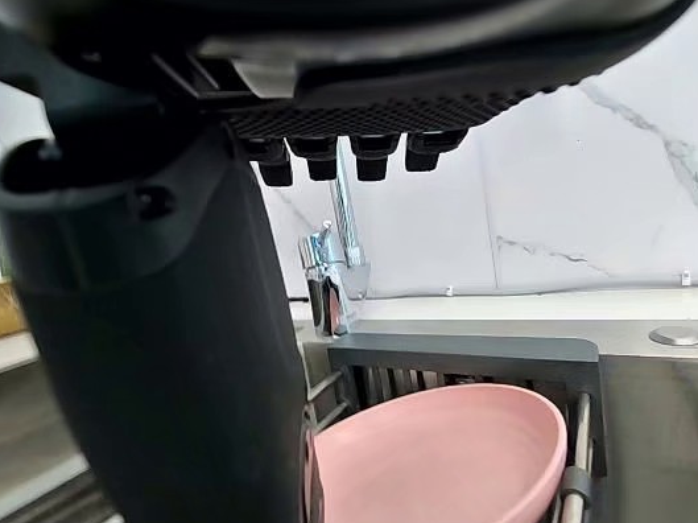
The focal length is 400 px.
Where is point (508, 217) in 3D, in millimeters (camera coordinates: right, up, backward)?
(163, 46, -408)

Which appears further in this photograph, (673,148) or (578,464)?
(673,148)

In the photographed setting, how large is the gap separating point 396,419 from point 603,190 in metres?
0.274

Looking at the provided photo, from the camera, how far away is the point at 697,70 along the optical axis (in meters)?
0.313

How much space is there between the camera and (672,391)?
0.231 meters

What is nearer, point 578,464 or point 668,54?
point 578,464

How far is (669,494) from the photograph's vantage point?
0.231m

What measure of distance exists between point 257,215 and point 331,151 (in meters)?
0.060

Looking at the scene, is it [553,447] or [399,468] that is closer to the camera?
[553,447]

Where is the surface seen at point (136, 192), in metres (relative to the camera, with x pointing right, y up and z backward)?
(-0.023, 0.008, -0.043)

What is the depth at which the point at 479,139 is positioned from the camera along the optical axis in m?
0.405

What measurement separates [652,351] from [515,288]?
17.4cm

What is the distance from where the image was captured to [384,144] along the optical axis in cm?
11.7

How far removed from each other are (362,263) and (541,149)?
0.734 ft

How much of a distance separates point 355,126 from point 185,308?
5.0 centimetres

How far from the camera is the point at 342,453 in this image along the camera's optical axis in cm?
28.4

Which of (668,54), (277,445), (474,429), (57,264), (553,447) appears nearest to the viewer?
(57,264)

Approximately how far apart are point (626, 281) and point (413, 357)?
21.9 centimetres

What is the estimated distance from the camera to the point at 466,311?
1.341 feet

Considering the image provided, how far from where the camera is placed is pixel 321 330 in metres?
0.377

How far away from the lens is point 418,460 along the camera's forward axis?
0.257 meters

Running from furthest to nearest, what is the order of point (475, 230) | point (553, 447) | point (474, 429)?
point (475, 230), point (474, 429), point (553, 447)

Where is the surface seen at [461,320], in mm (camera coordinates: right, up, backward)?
(108, -56, -388)
